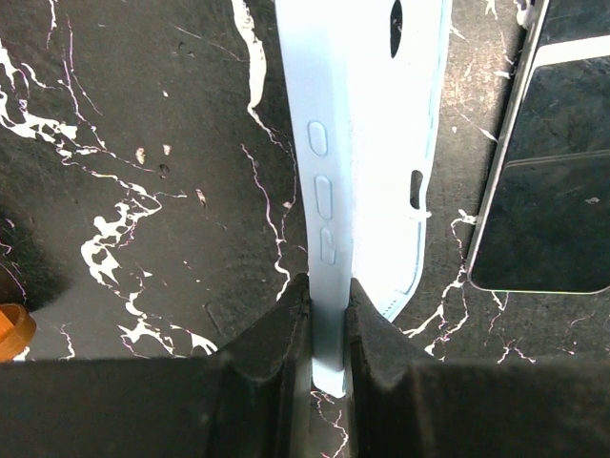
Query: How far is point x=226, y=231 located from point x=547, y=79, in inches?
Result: 5.6 in.
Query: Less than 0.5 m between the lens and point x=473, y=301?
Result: Yes.
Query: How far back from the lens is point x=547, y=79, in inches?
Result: 5.5 in.
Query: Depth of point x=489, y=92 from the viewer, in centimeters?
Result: 14.5 cm.
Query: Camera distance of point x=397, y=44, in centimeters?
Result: 12.6 cm.
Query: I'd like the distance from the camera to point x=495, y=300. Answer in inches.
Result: 8.0 in.
